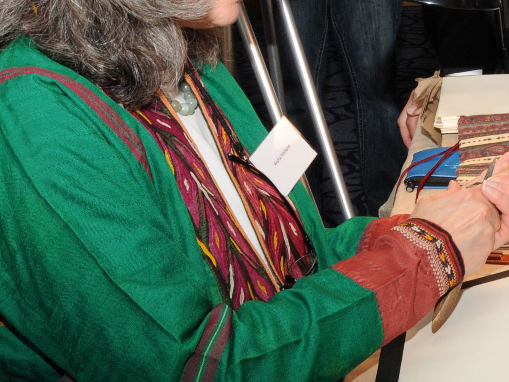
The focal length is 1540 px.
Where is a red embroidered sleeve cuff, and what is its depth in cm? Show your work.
Location: (406, 270)
Edges: (379, 313), (439, 227)
Span in the image = √((439 - 379)² + (313 - 227)²) = 105 px
Actual span ≈ 12.5 cm
Depth = focal length · actual span / span in the image = 1540 · 12.5 / 105 = 183.3 cm
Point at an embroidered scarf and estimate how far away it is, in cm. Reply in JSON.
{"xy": [224, 225], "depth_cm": 192.7}
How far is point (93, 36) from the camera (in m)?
1.850
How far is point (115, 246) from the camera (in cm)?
167.7
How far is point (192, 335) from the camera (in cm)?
169.1
